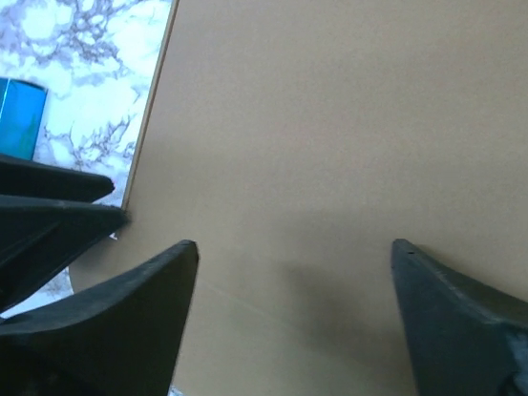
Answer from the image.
**Question:** How far apart are the jaw tips and the cardboard at pixel x=342, y=113 (millimetres)? Return JSON.
**Answer:** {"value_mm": 68}

